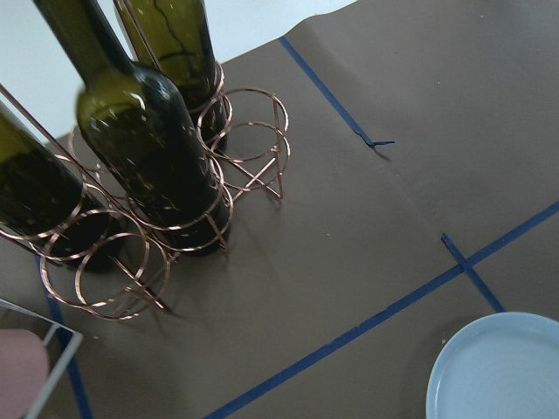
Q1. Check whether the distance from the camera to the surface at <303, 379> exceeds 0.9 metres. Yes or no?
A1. No.

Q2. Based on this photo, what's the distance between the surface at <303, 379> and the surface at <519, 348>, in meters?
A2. 0.213 metres.

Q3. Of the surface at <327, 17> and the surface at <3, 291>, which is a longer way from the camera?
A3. The surface at <327, 17>.

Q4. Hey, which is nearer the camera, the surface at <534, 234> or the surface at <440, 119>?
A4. The surface at <534, 234>.

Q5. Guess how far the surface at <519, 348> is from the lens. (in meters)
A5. 0.396 metres.

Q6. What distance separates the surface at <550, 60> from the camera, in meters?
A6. 0.548 metres.

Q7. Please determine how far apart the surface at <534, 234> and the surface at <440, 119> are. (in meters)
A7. 0.177 metres.

